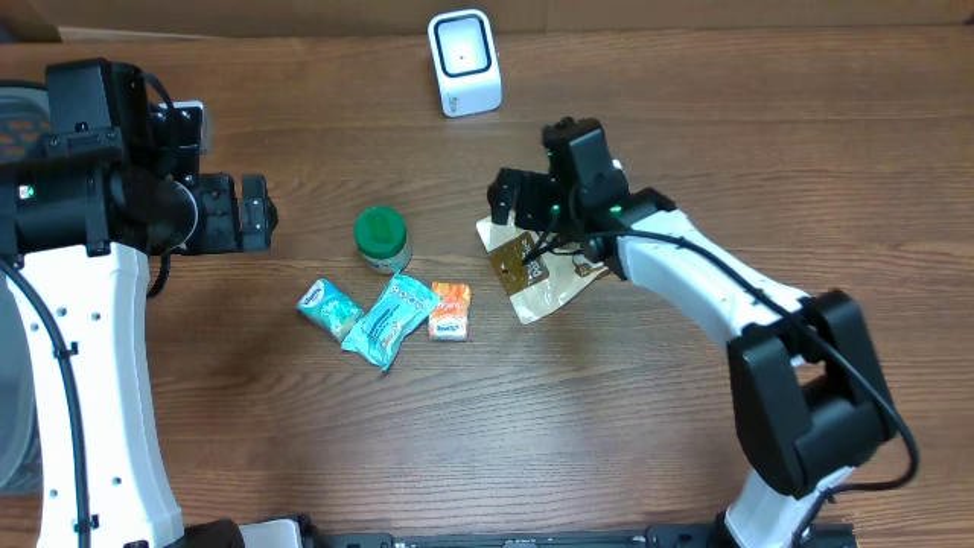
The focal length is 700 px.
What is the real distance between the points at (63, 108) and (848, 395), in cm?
56.6
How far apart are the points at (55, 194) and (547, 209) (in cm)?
50.0
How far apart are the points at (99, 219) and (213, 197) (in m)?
0.188
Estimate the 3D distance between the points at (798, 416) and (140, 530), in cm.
40.8
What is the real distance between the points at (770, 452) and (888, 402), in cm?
8.6
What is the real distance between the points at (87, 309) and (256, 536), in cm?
28.0
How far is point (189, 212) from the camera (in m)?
0.545
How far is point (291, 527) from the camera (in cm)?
66.6
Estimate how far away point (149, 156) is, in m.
0.524
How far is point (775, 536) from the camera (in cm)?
60.9
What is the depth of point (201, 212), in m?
0.571
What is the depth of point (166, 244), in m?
0.534
